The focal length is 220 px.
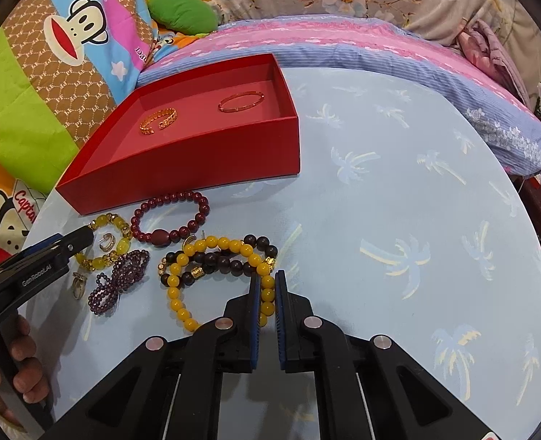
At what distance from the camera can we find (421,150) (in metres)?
0.177

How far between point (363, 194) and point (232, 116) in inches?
7.07

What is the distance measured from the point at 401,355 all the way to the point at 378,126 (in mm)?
220

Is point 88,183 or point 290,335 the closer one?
point 290,335

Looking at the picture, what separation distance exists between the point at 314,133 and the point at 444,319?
0.191m

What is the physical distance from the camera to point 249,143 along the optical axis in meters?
0.143

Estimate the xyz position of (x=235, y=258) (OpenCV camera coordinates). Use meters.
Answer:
(-0.022, 0.024, 0.137)

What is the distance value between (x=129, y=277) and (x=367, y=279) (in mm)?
154

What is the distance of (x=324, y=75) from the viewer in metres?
0.306

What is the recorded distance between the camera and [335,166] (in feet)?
0.574

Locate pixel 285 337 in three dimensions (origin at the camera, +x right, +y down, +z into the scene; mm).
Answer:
(5, 40, 69)

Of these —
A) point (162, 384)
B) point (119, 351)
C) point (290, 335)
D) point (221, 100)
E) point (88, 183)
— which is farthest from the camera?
point (221, 100)

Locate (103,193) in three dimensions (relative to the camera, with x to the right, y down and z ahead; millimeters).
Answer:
(-153, -25, 164)

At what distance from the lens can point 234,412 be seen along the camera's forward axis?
8.4 cm

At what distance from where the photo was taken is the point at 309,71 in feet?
1.070

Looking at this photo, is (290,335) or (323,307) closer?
(290,335)

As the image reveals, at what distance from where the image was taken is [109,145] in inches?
9.29

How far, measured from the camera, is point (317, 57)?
352 mm

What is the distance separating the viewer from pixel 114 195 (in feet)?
0.552

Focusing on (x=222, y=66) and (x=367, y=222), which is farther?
(x=222, y=66)

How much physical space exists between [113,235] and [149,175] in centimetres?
6.6

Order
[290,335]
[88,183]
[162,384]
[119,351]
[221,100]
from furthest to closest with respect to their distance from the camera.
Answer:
[221,100] > [88,183] > [119,351] > [290,335] > [162,384]
